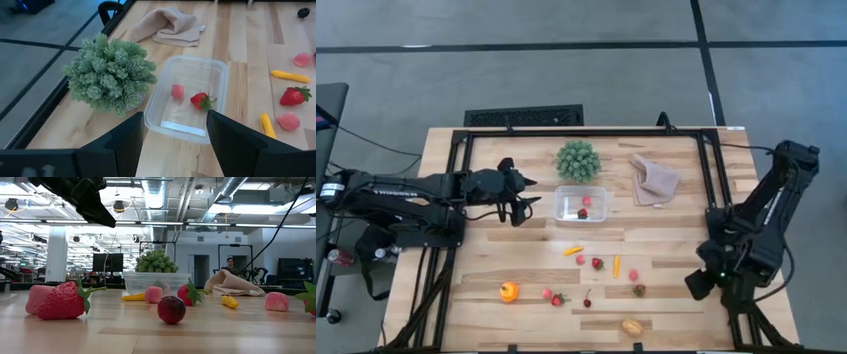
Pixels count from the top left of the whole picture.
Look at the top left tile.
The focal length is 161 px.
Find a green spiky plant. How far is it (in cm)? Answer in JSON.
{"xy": [110, 73], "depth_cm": 24.8}
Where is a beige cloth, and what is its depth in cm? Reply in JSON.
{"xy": [167, 26], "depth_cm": 47.3}
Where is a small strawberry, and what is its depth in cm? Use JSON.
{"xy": [200, 100], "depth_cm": 29.7}
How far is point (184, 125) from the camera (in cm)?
30.0
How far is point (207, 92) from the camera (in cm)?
33.8
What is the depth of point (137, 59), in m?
0.246
